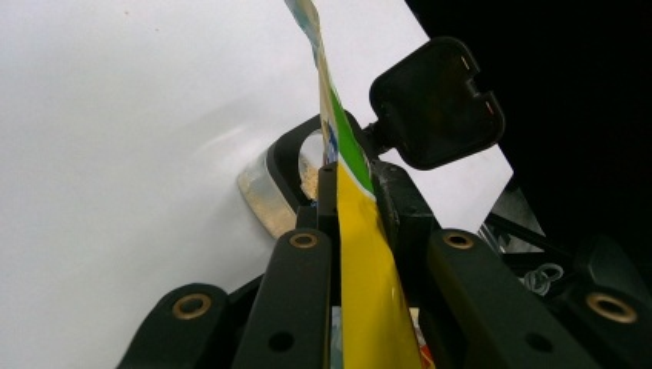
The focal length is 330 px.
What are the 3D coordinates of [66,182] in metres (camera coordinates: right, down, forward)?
(-0.165, -0.002, 0.211)

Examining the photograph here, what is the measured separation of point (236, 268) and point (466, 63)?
210 millimetres

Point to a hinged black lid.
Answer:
(435, 105)

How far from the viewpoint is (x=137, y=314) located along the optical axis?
217 mm

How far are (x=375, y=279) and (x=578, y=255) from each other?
1.281 ft

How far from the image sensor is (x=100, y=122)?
0.744ft

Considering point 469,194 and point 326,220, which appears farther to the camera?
point 469,194

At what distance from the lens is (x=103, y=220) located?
0.713 ft

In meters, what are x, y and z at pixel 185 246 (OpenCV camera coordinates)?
(-0.101, 0.045, 0.240)

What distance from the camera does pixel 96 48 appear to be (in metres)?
0.234

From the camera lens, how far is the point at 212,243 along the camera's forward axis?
250mm

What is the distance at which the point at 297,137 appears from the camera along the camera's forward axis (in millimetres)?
210

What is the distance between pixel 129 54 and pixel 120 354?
207 mm

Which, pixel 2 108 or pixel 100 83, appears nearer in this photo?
pixel 2 108

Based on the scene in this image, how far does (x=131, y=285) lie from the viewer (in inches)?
8.60

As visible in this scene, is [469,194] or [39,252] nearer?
[39,252]

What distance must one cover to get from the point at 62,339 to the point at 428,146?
254mm

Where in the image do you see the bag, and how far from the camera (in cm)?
[362, 260], 8.0 cm

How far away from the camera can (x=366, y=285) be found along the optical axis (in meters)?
0.075
